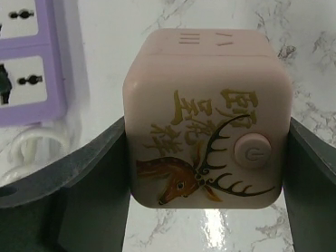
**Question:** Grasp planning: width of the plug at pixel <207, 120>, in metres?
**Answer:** That'd be about 0.055 m.

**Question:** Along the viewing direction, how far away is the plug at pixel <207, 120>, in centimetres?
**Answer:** It's roughly 11.6 cm from the lens.

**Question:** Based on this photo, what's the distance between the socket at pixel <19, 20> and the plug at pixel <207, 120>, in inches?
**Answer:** It's about 8.3 in.

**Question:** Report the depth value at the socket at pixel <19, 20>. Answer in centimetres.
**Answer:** The socket at pixel <19, 20> sits about 26.2 cm away.

